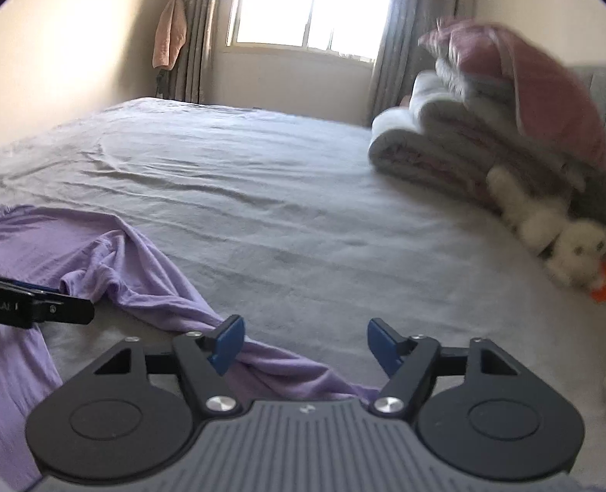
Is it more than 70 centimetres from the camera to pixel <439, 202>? no
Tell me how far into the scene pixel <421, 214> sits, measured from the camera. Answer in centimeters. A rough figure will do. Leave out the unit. 46
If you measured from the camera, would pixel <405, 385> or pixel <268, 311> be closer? pixel <405, 385>
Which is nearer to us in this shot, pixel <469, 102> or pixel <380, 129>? pixel <469, 102>
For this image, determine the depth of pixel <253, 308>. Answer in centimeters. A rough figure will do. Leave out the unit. 23
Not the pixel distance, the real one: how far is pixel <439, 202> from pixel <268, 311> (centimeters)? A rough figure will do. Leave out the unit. 45
